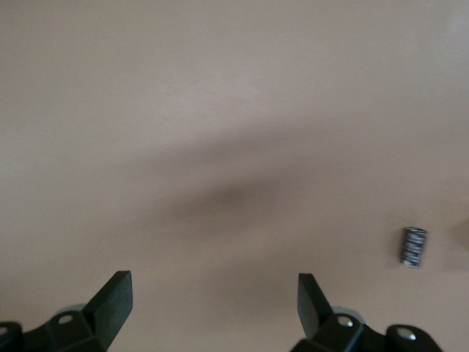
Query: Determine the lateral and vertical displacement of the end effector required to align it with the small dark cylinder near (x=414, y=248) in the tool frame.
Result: right: 30 centimetres, then down: 9 centimetres
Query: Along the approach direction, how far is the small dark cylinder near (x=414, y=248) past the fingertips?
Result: 28 centimetres
